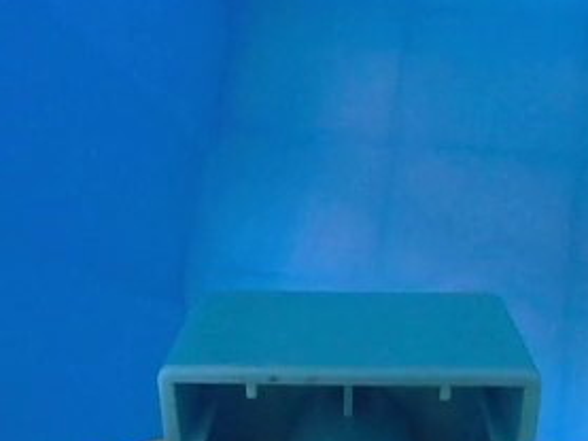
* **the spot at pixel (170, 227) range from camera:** 17.9 centimetres.
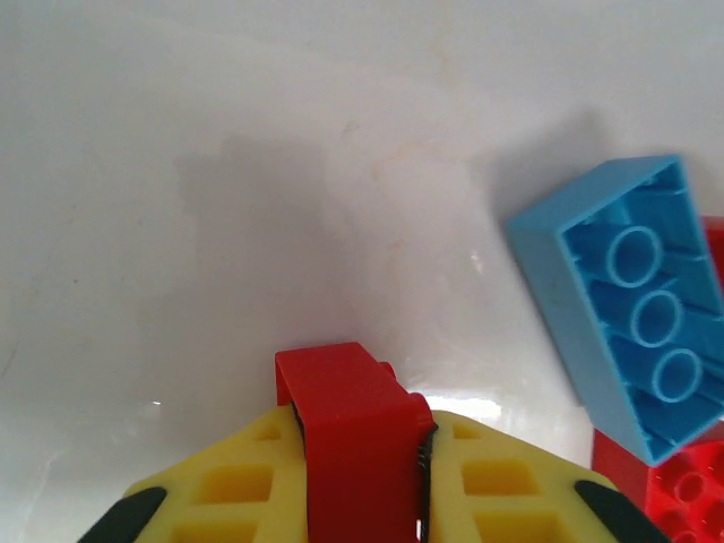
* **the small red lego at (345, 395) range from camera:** 7.8 centimetres.
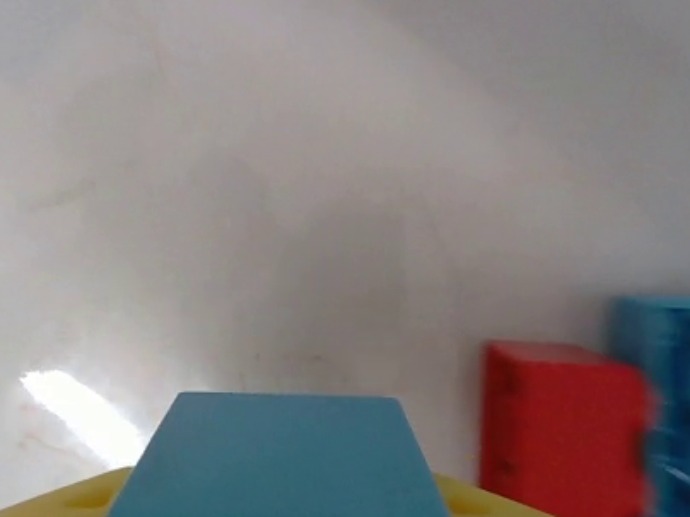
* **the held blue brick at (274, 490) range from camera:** 6.4 centimetres.
